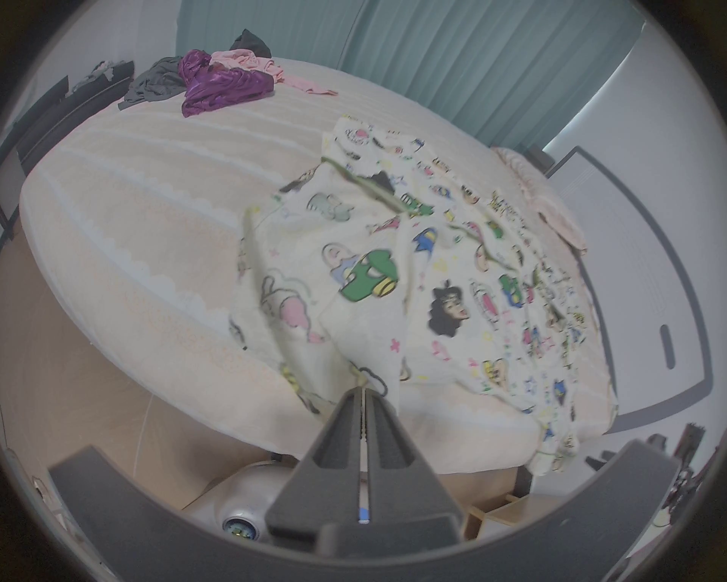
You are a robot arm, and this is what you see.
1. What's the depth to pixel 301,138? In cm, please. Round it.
I'd estimate 23 cm.
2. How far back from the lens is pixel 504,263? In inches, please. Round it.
10 in from the camera.
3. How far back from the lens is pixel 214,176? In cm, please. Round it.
Approximately 16 cm.
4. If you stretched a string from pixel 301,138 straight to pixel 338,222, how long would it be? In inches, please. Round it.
Roughly 7 in.
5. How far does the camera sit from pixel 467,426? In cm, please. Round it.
Roughly 14 cm.
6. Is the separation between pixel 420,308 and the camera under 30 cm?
Yes
